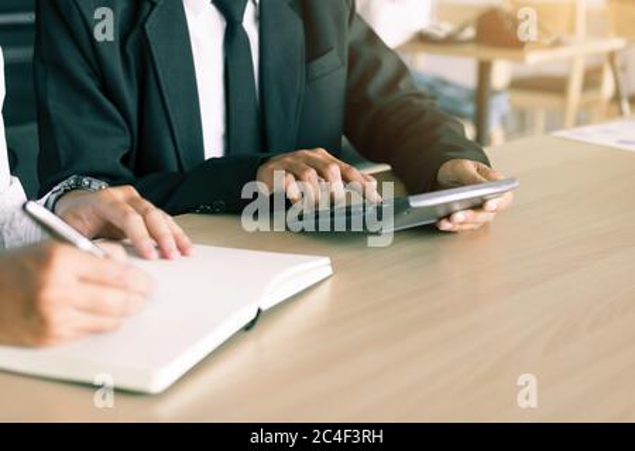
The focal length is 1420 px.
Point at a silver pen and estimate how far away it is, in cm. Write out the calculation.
Pixel: (61, 229)
Edge pixels: (24, 205), (105, 257)
Size in the image = √((105 - 24)² + (257 - 205)²) = 96 px
True size ≈ 9.6 cm
Depth = focal length × true size / size in the image = 1420 × 9.6 / 96 = 142.0 cm
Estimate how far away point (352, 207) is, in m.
1.70
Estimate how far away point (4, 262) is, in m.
1.35
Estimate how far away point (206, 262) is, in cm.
156.1
